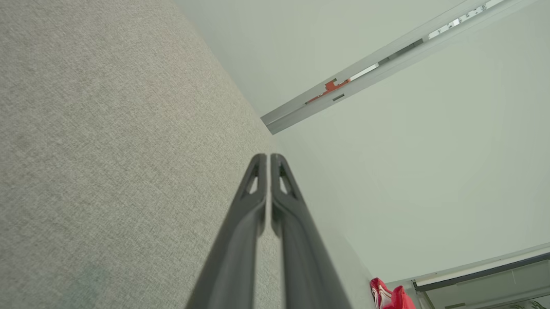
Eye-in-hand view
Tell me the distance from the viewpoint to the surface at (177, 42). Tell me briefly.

Along the camera's viewing axis, the surface at (177, 42) is 31.5 cm out.

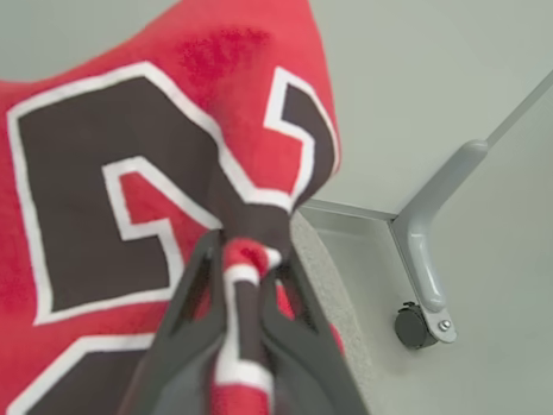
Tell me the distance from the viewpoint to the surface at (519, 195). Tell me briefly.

Along the camera's viewing axis, the surface at (519, 195) is 132.4 cm out.

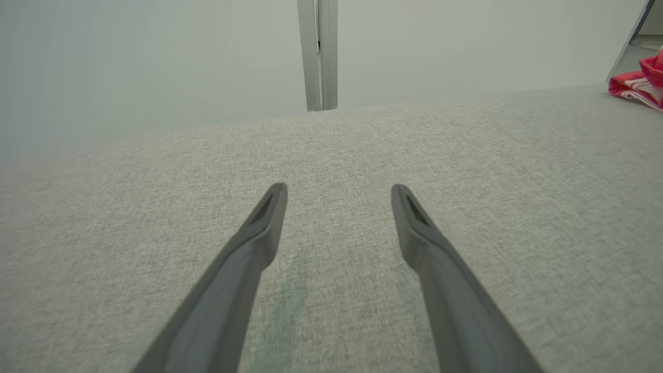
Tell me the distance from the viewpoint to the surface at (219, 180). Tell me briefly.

Along the camera's viewing axis, the surface at (219, 180) is 17.6 cm out.

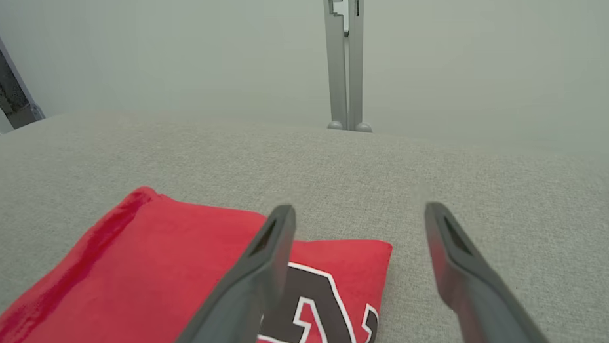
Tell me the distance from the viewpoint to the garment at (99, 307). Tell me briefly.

Along the camera's viewing axis, the garment at (99, 307) is 20.3 cm out.

